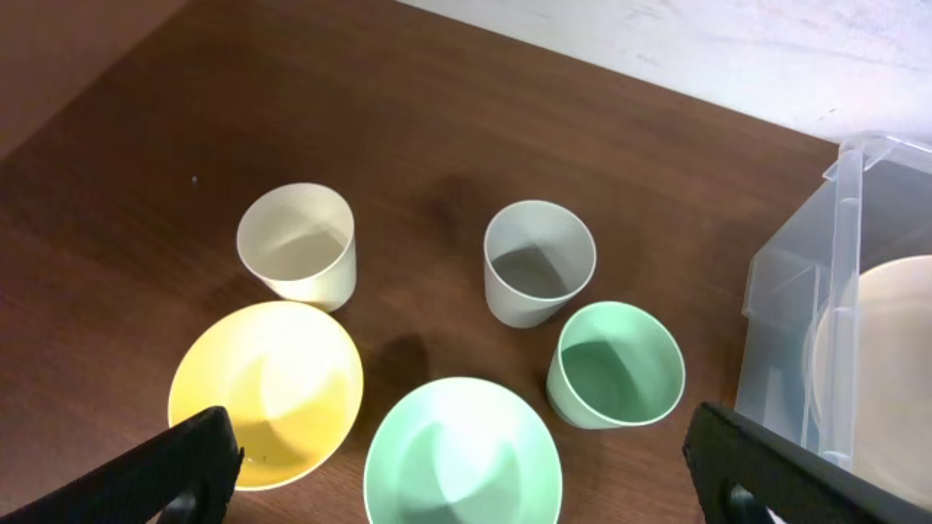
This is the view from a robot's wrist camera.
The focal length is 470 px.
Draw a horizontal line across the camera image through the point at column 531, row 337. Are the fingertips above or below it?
Below.
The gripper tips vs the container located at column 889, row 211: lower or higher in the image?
Lower.
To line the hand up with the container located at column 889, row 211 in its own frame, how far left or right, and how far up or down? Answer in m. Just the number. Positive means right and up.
[+0.307, -0.043]
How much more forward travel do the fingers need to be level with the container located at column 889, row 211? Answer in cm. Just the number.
25.2
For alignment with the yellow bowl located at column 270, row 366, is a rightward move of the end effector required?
No.
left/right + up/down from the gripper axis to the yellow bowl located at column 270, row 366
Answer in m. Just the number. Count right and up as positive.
[-0.146, -0.152]
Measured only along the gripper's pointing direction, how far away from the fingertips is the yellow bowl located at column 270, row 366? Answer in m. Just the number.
0.211
